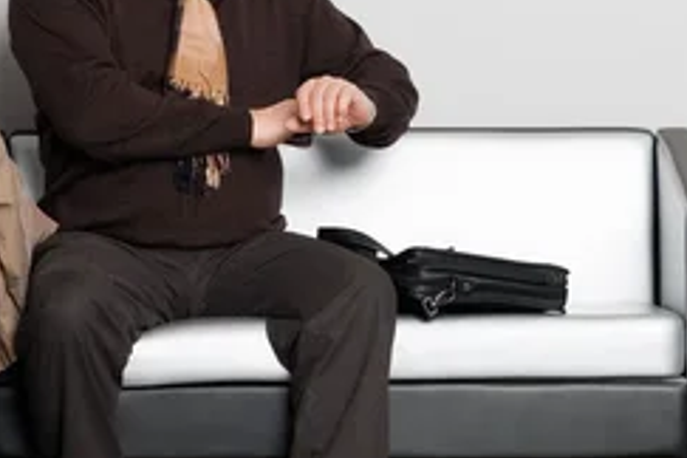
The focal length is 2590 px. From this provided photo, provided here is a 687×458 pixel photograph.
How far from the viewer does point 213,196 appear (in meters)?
3.96

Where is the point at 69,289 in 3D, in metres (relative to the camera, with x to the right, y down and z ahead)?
(-0.39, 0.09, 3.70)

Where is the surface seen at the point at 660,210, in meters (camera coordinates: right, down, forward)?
(0.52, -0.03, 4.24)

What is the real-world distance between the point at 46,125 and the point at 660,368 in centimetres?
102

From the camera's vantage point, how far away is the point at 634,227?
4.25 metres

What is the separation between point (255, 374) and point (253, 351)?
3 cm

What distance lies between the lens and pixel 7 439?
12.3ft

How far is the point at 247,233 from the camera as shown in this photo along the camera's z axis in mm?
4003

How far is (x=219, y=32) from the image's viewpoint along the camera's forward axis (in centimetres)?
402

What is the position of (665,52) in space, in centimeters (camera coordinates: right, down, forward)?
(55, -30, 439)

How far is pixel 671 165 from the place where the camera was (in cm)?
411

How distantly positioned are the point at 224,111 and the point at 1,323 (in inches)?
18.2

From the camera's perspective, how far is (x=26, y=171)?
4.19 metres

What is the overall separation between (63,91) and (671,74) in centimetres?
111

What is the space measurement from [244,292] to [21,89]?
27.3 inches

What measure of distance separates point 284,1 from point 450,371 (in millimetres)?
707

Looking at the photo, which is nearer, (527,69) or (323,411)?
(323,411)

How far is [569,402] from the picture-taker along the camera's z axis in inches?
149

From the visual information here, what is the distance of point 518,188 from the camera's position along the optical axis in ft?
13.9

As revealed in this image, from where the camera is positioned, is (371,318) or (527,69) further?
(527,69)
